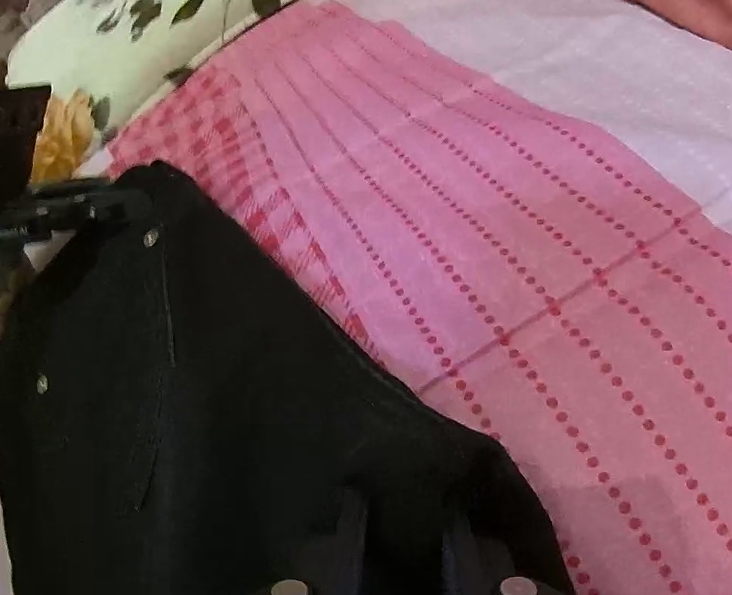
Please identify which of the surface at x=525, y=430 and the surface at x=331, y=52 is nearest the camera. the surface at x=525, y=430
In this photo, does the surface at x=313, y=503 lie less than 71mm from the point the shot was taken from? no
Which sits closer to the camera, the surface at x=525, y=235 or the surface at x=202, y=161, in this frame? the surface at x=525, y=235
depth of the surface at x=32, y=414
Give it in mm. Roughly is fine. about 235mm
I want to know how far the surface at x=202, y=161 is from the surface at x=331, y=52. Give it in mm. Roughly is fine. about 139mm
